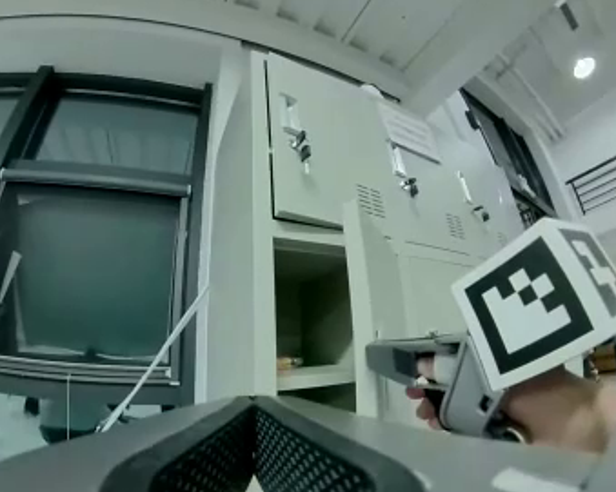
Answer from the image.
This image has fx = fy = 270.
**Tell me: pixel (242, 46) or pixel (322, 200), which is nearer the camera?**
Pixel (322, 200)

**I'm trying to tell which is farther from the camera, pixel (493, 213) or pixel (313, 393).**
Pixel (493, 213)

**is pixel (437, 88) nearer to camera compared to pixel (175, 226)
(Y/N)**
N

